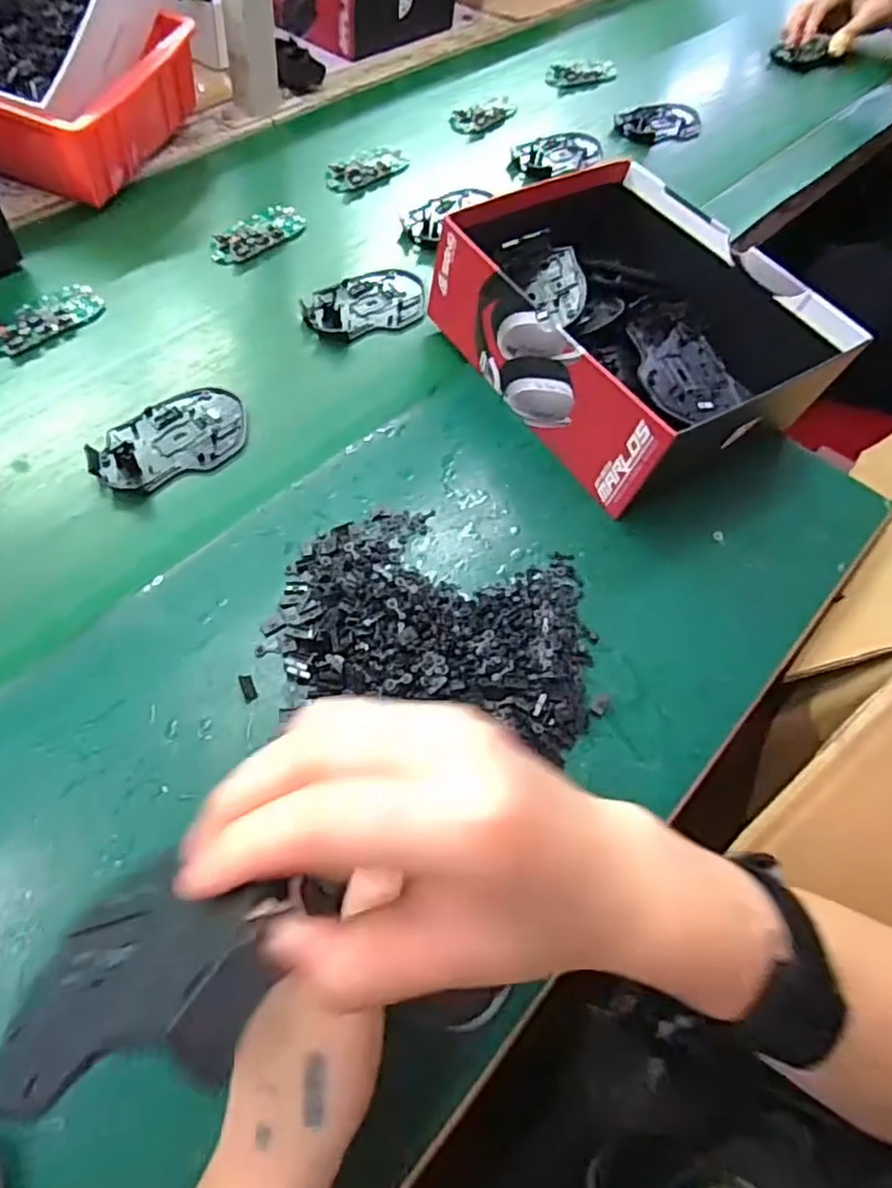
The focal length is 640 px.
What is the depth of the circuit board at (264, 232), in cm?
60.1
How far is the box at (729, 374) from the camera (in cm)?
49.1
